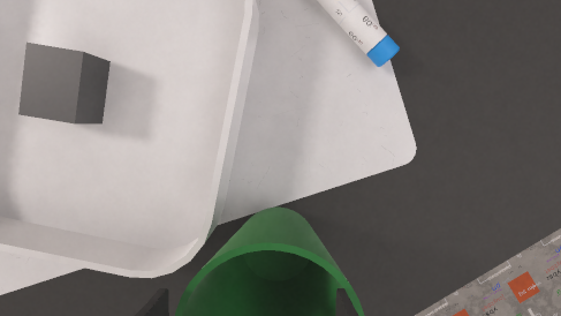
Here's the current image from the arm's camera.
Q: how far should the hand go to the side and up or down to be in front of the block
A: left 4.6 inches, then up 3.7 inches
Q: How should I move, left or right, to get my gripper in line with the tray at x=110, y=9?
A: left
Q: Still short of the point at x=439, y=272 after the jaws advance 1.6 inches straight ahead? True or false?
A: true
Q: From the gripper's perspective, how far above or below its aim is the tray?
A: up 5.7 inches
